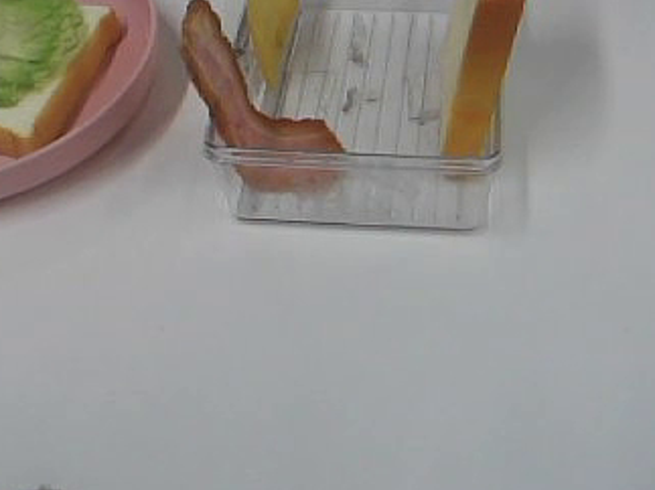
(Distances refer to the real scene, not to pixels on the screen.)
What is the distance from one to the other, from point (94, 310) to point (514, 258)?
191 mm

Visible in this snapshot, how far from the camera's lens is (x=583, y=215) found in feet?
1.57

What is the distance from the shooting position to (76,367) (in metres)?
0.44

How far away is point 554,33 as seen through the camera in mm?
570

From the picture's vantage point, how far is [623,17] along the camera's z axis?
57.7 cm

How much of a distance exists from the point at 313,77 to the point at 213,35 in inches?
4.35

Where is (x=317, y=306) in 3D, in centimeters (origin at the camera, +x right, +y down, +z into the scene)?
(-0.4, 2.8, 45.0)

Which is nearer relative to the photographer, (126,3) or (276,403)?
(276,403)

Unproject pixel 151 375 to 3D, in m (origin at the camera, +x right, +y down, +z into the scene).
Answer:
(-0.075, 0.056, 0.430)

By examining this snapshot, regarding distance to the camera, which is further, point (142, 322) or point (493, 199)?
point (493, 199)

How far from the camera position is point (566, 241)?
46.7 centimetres

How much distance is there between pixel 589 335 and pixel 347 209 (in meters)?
0.12

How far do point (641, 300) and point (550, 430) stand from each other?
0.266ft

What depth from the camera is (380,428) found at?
40.5cm

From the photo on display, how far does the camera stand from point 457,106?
18.22 inches

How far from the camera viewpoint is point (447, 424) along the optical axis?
1.329 ft

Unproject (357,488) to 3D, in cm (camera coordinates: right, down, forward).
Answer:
(1.2, 9.4, 38.7)

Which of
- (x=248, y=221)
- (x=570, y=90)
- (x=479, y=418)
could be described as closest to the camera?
(x=479, y=418)

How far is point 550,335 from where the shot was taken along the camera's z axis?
17.00 inches

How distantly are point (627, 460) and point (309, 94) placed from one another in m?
0.26

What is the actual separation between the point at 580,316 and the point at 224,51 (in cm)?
19.8

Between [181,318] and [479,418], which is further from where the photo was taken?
[181,318]

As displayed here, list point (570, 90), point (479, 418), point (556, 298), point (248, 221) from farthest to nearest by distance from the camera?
point (570, 90)
point (248, 221)
point (556, 298)
point (479, 418)
